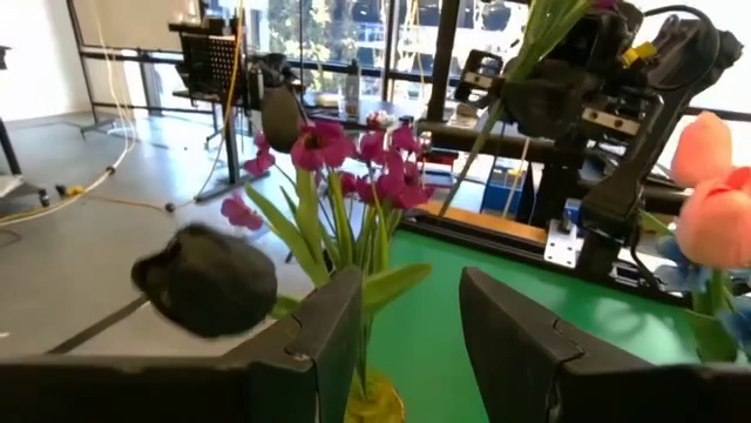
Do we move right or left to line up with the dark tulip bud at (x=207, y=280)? left
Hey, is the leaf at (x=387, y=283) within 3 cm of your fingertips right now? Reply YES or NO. NO.
